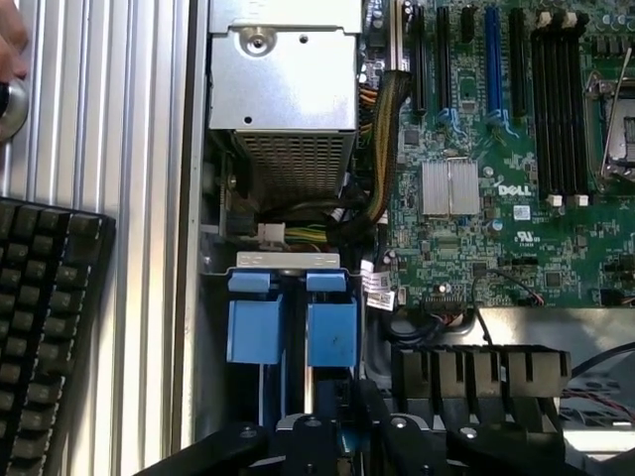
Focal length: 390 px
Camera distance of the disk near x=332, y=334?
roughly 16.3cm
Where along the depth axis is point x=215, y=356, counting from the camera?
roughly 16.8cm
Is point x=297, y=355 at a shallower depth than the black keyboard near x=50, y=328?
yes
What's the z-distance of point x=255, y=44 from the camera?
roughly 16.7cm
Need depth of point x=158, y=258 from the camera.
roughly 32.7cm
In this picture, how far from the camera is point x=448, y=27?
roughly 31.7cm
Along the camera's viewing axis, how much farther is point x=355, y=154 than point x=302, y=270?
roughly 13.6cm
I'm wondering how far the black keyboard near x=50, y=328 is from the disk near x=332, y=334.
roughly 23.6cm
